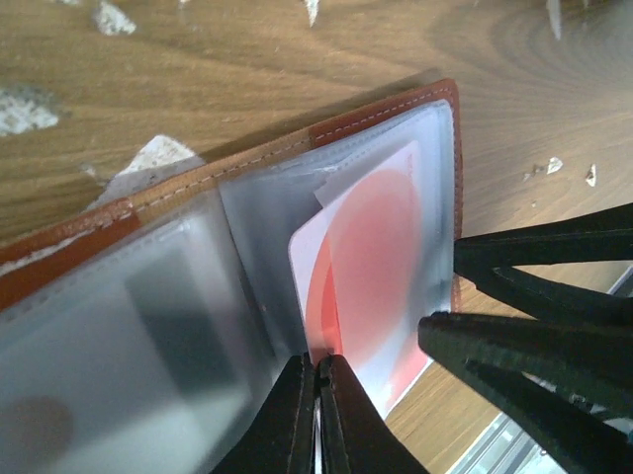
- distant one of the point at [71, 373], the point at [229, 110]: the point at [229, 110]
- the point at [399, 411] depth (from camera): 15 centimetres
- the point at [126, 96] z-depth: 7 centimetres
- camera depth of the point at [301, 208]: 7 centimetres
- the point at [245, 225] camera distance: 7 centimetres
